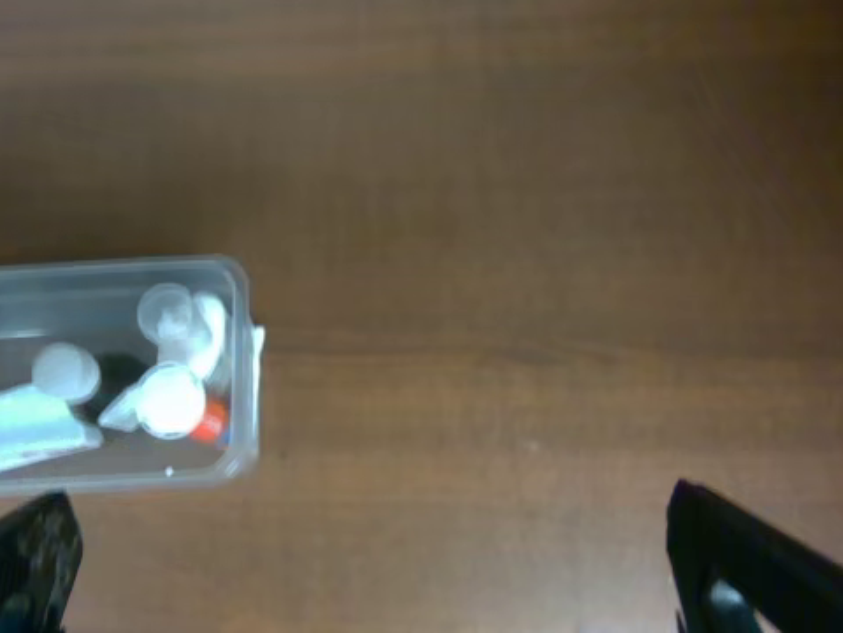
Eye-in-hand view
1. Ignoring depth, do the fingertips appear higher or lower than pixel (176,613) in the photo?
higher
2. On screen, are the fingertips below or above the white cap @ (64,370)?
below
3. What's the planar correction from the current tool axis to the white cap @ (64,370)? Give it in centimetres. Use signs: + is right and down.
(-16, 9)
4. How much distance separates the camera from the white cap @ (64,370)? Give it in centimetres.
31
